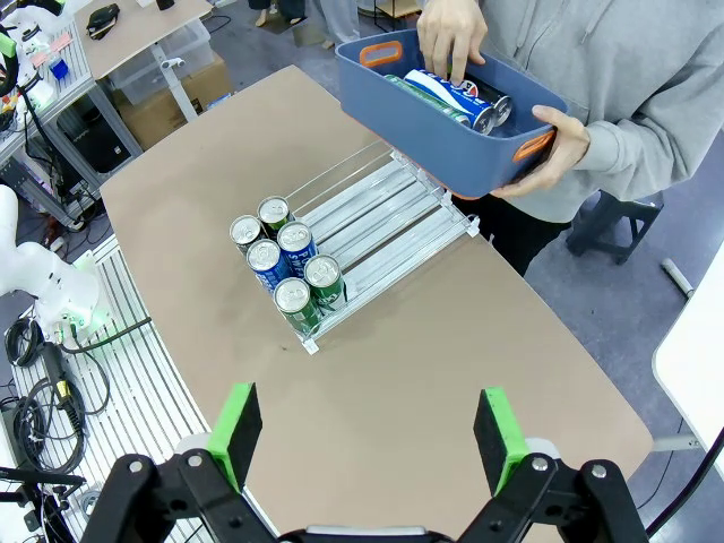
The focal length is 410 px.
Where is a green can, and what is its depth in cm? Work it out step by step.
Pixel: (292, 294)
Edge pixels: (283, 313), (312, 300)
Span in pixels = √((312 - 283)² + (313 - 300)²) = 32 px
Actual span ≈ 4.4 cm
Distance from the camera = focal length · actual span / span in pixels = 410 · 4.4 / 32 = 56.4 cm
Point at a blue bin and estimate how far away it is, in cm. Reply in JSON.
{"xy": [471, 163], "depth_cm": 42.2}
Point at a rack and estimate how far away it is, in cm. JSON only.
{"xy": [376, 214], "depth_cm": 75.8}
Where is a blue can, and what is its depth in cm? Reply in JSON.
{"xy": [481, 112], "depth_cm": 46.2}
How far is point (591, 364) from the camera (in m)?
0.630
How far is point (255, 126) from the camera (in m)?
0.877
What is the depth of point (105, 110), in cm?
147.2
